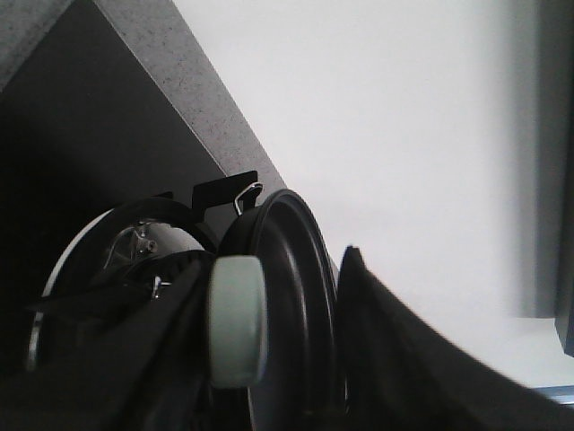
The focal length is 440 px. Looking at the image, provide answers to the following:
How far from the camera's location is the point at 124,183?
27.1 cm

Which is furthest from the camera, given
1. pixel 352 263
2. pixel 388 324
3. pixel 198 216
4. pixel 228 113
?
pixel 228 113

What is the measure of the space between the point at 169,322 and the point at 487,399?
0.184ft

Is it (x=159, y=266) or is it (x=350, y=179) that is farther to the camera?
(x=350, y=179)

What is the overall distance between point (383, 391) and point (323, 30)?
1.143 feet

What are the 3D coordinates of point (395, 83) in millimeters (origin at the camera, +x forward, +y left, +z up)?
(418, -102, 106)

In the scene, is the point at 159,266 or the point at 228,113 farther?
the point at 228,113

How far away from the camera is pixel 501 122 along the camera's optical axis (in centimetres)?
44.4

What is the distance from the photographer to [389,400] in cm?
8.3

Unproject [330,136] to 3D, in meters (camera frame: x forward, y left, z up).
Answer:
(0.479, -0.047, 0.064)

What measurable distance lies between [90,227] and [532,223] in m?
0.536

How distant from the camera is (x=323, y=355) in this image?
11.83 inches

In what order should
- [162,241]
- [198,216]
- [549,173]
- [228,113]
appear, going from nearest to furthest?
[162,241] → [198,216] → [228,113] → [549,173]

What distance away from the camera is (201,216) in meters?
0.305

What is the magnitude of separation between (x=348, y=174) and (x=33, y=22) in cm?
36.3

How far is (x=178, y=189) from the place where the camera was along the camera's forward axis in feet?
1.069

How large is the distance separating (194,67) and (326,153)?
181 millimetres

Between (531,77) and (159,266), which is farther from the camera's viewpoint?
(531,77)

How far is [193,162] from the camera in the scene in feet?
1.155

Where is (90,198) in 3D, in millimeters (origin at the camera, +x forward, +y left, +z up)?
(242, 108, -2)

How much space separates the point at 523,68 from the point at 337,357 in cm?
30.0

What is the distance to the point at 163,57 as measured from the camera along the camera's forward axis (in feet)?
1.130

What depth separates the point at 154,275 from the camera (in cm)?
19.1
